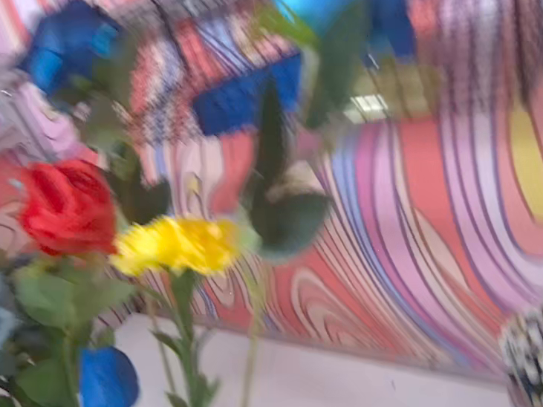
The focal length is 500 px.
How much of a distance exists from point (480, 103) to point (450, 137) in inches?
1.61

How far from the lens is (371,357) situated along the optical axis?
65.9 centimetres

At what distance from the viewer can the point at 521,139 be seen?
1.431 ft

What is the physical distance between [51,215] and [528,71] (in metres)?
0.38

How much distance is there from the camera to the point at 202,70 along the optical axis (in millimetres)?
599

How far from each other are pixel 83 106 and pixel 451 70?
305 millimetres

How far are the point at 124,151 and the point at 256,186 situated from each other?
0.451 feet

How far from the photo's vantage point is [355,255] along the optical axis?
61.2 cm

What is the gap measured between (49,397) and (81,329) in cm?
5.3

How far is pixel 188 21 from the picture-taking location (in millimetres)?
537

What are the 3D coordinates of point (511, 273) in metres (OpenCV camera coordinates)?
(0.245, 0.068, 0.502)

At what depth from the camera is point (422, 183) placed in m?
0.51

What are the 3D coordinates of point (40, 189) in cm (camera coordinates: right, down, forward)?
(-15.5, -0.8, 34.0)

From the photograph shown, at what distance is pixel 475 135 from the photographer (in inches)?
18.02

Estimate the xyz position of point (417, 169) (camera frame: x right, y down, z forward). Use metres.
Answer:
(0.147, -0.030, 0.507)

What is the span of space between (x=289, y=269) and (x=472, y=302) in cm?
25.1

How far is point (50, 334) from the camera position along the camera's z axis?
0.36 metres

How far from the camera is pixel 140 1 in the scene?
604 millimetres
